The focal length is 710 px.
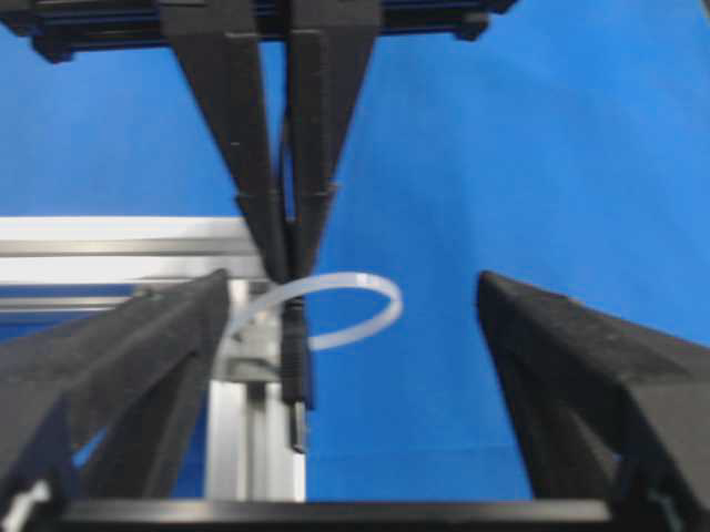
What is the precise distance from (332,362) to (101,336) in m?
0.17

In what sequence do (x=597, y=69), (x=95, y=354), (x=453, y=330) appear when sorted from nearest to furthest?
1. (x=95, y=354)
2. (x=453, y=330)
3. (x=597, y=69)

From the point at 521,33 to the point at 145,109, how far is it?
20.6 cm

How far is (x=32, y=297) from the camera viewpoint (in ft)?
0.83

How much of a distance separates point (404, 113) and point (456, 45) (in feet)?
0.20

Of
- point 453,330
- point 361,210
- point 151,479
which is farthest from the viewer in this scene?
point 361,210

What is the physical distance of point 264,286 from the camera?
24.9 cm

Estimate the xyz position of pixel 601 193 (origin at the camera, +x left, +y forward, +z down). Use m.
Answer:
(-0.120, 0.325, -0.031)

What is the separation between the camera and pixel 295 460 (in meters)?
0.22

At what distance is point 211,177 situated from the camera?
0.31 meters

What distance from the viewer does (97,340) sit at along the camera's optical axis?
0.10 meters

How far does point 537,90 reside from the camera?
36.2 centimetres

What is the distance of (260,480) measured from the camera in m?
0.22

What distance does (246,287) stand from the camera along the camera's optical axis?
0.25 metres

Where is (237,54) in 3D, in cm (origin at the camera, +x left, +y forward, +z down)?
(2.6, 17.6, -5.2)

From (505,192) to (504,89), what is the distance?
7.0cm

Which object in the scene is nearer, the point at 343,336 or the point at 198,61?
the point at 198,61

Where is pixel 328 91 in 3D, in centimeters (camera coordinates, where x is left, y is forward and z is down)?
(0.4, 18.6, -4.5)

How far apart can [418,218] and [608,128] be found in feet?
0.39

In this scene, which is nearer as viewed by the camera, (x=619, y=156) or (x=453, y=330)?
(x=453, y=330)

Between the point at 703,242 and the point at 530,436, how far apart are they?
0.23 m

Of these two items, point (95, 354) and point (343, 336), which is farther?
point (343, 336)

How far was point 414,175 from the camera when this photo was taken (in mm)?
322
